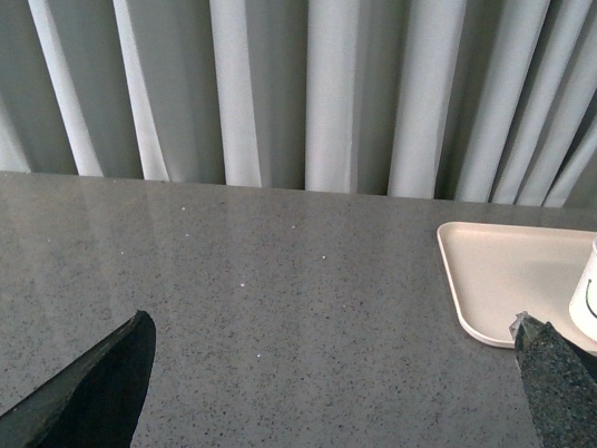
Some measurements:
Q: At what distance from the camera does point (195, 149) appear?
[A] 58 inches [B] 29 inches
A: [B]
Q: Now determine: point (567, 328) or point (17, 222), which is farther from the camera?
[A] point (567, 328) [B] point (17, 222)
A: [B]
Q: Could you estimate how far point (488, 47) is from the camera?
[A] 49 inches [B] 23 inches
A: [B]
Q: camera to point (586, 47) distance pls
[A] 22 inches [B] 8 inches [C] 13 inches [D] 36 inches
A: [A]
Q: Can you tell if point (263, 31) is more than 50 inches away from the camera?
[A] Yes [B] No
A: [B]
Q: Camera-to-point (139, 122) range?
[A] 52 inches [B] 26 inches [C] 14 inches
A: [B]
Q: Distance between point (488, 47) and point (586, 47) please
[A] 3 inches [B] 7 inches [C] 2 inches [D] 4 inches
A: [D]
